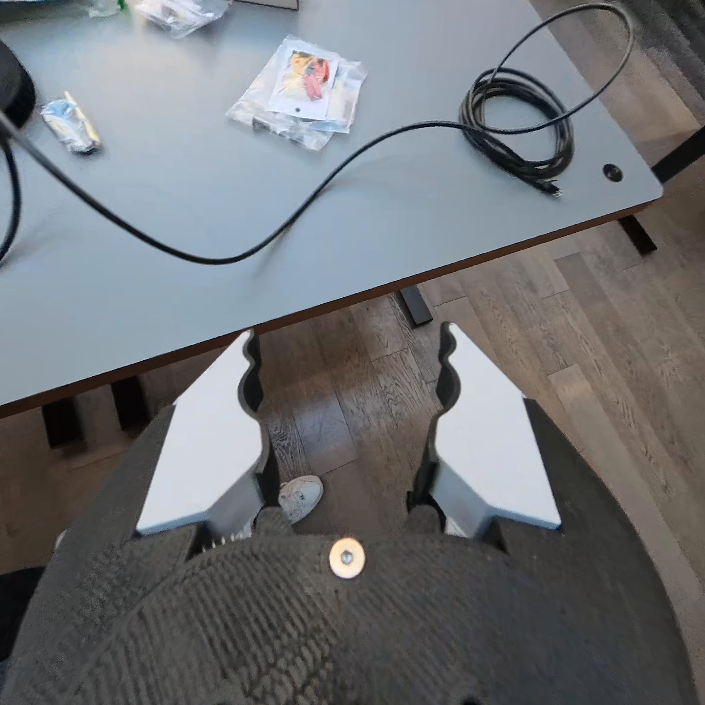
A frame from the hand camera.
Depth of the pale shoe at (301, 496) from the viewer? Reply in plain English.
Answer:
Close to 90.4cm.
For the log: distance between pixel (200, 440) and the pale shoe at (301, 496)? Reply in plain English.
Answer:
The distance is about 93.3cm.
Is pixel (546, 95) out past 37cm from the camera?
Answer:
Yes.
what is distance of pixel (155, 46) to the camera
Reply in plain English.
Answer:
That's 40.1cm.
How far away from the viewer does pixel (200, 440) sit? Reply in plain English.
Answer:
7.6cm.
